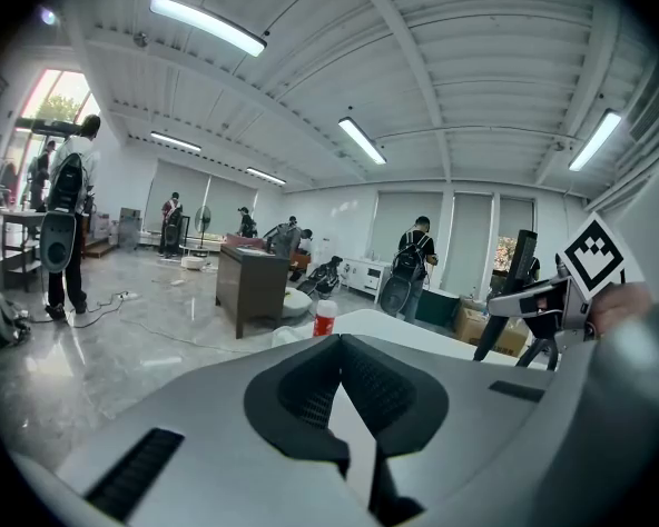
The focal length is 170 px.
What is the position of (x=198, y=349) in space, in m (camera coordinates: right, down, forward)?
(-1.130, 0.754, 1.189)

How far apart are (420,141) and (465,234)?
2.269 m

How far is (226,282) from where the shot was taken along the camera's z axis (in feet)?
5.702

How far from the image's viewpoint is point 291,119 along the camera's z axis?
7.778ft

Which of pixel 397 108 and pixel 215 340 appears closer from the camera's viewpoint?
pixel 215 340

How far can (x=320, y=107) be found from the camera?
213.8 cm

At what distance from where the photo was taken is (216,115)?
237.7 cm

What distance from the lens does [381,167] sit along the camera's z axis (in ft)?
12.711

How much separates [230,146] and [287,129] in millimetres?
1813

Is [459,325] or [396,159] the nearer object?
[459,325]

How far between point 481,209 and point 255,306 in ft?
15.292

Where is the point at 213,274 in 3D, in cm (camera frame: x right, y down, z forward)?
(-257.2, 25.8, 336.7)

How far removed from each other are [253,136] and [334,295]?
4235 millimetres

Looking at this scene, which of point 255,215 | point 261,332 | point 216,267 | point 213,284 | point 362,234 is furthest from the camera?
point 255,215

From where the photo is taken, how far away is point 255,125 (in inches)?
109.43

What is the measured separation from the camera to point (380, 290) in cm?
370.6

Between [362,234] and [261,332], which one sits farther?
[362,234]

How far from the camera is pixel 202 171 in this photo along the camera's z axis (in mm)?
4470

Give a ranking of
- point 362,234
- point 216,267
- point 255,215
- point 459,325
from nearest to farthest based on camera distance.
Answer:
1. point 459,325
2. point 216,267
3. point 362,234
4. point 255,215

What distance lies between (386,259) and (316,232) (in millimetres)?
2685

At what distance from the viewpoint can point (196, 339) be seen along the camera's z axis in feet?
4.253

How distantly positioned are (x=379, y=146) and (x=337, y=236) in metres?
2.919

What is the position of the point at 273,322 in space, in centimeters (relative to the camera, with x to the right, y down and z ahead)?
(-70.2, 74.5, 201.7)
